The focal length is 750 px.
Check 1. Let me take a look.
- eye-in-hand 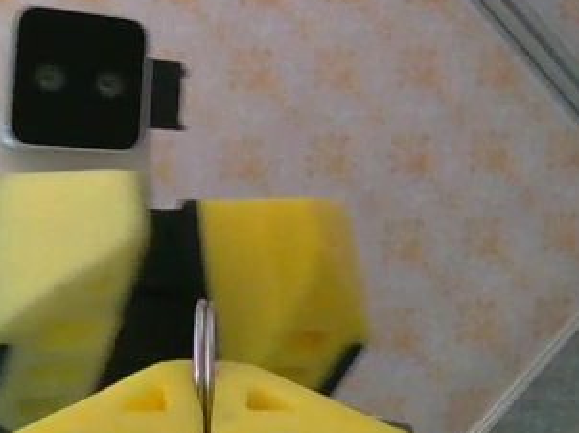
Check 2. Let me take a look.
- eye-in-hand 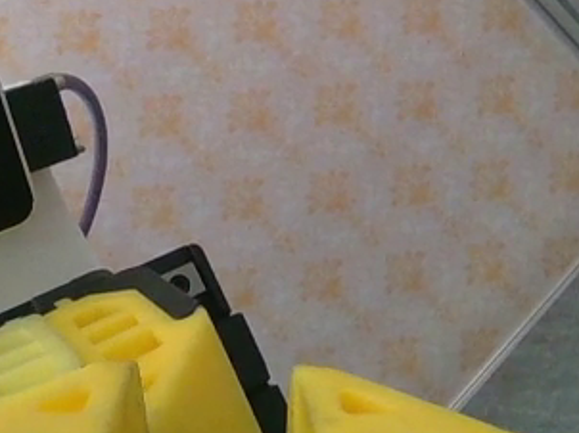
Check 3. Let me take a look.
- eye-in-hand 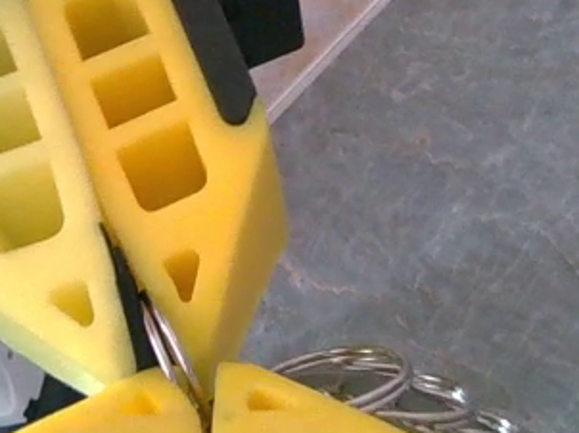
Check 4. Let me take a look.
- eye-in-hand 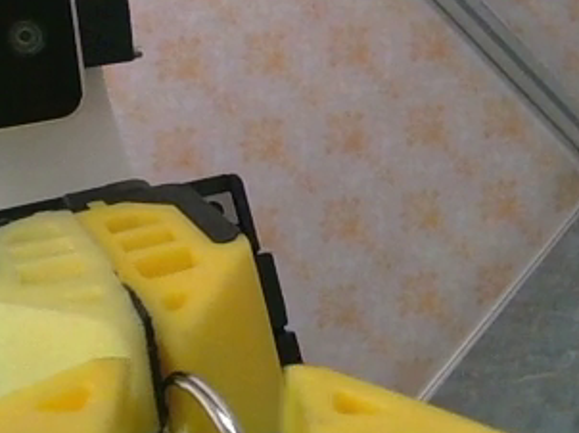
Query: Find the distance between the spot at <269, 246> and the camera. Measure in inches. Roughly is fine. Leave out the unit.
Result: 32
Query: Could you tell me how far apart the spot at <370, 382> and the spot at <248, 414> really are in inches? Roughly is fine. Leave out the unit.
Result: 30
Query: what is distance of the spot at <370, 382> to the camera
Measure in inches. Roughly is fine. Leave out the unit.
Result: 34
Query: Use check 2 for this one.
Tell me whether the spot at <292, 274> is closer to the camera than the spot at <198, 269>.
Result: nope
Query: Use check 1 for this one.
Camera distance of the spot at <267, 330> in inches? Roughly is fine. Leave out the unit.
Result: 6
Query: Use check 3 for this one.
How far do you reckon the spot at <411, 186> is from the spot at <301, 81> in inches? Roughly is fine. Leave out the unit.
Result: 10
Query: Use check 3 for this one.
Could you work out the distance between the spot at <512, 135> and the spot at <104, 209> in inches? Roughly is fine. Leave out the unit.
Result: 19
